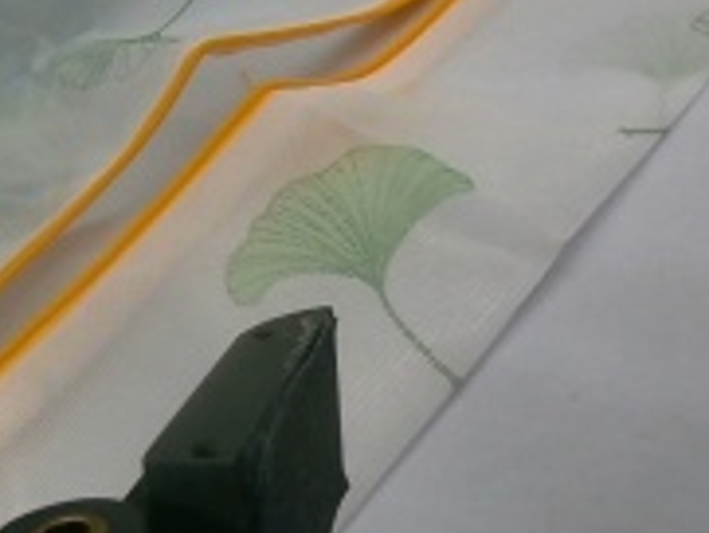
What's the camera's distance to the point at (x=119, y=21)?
27.9 centimeters

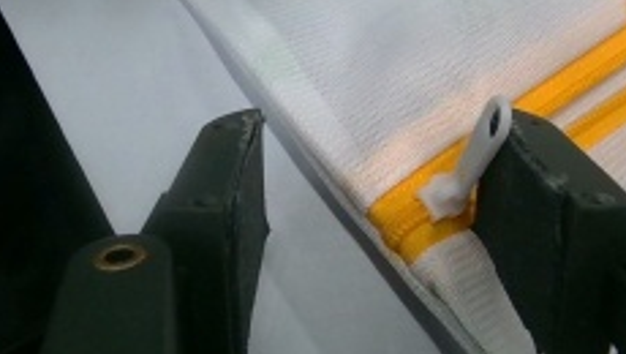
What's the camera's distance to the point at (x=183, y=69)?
12.9 centimeters

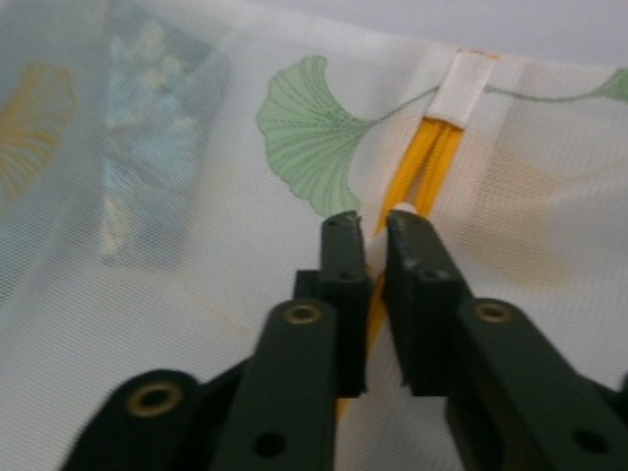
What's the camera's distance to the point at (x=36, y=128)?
14.4 centimeters

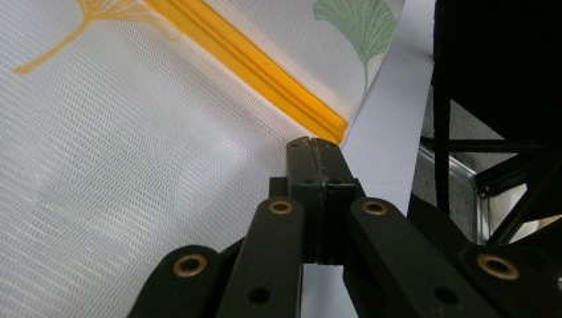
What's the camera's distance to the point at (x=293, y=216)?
6.8 centimeters

